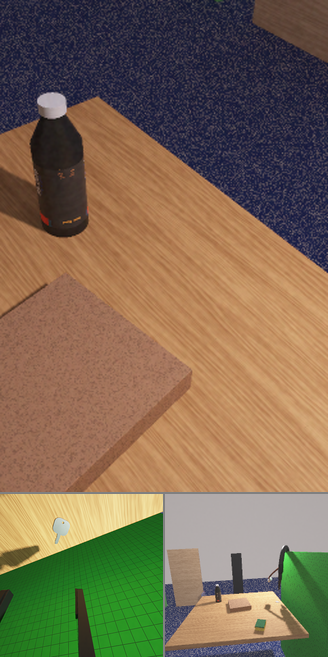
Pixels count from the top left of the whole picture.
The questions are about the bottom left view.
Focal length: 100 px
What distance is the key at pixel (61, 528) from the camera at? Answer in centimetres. Depth: 18.6 centimetres.
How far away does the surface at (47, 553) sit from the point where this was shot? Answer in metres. It's roughly 0.220 metres from the lens.
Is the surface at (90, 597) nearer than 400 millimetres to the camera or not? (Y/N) Y.
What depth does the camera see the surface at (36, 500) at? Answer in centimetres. Maybe 15.7 centimetres.
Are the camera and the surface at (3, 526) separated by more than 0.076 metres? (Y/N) Y.
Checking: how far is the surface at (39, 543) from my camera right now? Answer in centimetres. The surface at (39, 543) sits about 20.3 centimetres away.
